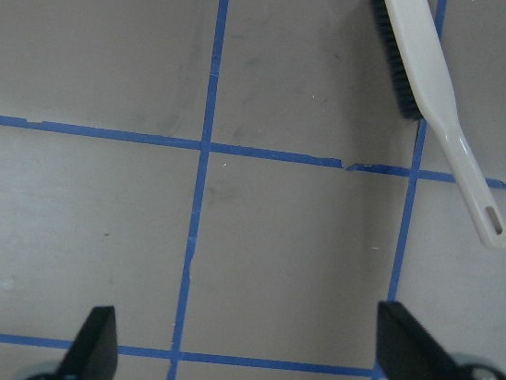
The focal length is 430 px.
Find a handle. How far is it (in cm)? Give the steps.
Position in the image: (480, 202)
Edge pixels: (462, 193), (486, 183)
Size in pixels = sqrt((486 - 462)^2 + (193 - 183)^2) = 26 px
Real size ≈ 2.5 cm
Depth = focal length * real size / size in pixels = 430 * 2.5 / 26 = 41.3 cm
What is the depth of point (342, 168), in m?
0.48
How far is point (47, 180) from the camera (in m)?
0.46
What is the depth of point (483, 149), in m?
0.49
